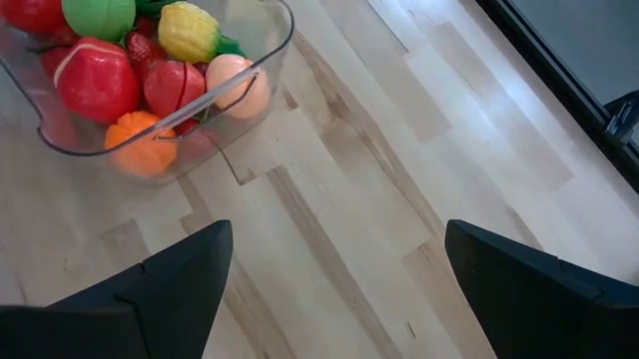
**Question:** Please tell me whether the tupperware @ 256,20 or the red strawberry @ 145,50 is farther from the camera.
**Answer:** The tupperware

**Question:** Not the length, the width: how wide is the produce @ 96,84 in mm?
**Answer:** Approximately 53 mm

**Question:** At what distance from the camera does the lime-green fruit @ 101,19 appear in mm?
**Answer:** Approximately 259 mm

